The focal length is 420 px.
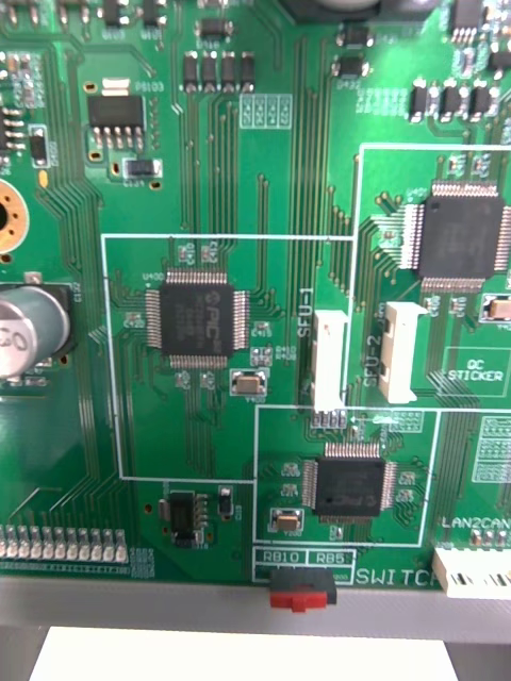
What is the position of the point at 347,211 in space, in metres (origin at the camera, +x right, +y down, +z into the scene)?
(0.012, -0.016, 0.053)

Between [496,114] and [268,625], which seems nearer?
[496,114]

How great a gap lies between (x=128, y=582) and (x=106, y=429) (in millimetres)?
29

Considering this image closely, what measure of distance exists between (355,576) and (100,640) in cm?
24.1

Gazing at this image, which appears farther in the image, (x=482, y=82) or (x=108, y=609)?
(x=108, y=609)

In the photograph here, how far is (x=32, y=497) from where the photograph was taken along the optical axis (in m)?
0.066

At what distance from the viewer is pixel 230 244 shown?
54mm

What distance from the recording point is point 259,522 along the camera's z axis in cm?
6.5

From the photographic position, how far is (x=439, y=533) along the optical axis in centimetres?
6.5

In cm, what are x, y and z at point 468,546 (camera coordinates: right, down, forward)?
(3.5, 3.2, 6.5)

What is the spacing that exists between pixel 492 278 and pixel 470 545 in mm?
42

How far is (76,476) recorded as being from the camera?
0.064 m

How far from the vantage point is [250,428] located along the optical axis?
0.061 metres

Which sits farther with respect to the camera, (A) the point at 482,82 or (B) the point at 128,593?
(B) the point at 128,593

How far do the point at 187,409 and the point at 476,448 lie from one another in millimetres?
43

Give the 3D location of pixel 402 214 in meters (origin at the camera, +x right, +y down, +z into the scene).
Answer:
(0.019, -0.016, 0.052)

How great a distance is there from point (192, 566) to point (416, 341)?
50 mm

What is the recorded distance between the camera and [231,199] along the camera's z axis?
53 millimetres

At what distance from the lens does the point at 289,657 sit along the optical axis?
0.259 meters

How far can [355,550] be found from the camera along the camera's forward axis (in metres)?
0.066

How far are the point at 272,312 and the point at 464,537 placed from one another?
0.155 ft
